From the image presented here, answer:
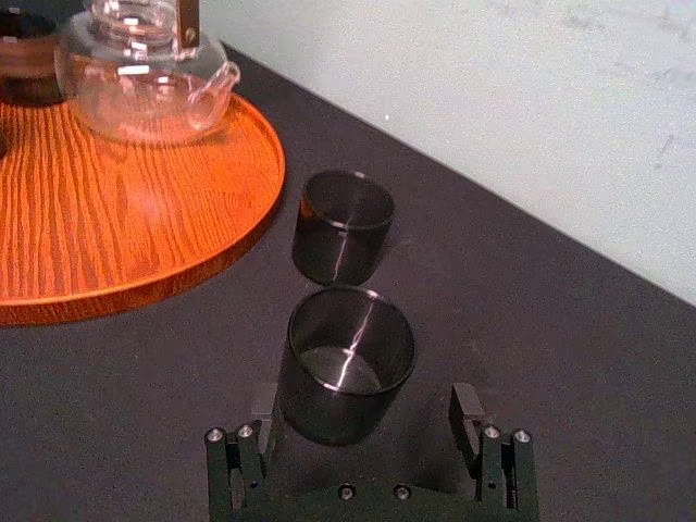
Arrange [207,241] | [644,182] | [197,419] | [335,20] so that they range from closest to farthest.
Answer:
[197,419], [207,241], [644,182], [335,20]

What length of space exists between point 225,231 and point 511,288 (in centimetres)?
23.3

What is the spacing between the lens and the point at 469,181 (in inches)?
18.14

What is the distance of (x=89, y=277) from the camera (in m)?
0.27

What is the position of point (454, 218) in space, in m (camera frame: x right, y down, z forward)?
(0.098, -0.047, 0.406)

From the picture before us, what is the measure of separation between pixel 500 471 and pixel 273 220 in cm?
25.9

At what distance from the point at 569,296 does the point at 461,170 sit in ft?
0.61

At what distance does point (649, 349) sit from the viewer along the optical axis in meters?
0.34

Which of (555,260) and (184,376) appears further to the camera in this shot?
(555,260)

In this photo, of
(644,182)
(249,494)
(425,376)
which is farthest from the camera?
(644,182)

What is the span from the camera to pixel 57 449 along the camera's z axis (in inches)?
7.93

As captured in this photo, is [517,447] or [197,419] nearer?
[517,447]

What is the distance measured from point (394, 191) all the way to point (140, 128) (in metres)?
0.23

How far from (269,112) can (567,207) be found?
0.33 metres

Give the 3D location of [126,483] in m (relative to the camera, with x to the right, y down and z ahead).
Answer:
(-0.104, 0.100, 0.197)

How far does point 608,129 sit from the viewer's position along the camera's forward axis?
37.3 centimetres

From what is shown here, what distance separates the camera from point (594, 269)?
0.40 m

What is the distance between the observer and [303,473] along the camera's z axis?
217mm

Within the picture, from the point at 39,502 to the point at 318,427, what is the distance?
0.13 metres

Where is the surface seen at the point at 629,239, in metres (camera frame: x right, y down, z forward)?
(0.268, -0.027, 0.409)

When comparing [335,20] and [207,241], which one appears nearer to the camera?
[207,241]

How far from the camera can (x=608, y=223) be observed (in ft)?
1.35

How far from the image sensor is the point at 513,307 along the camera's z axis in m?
0.34
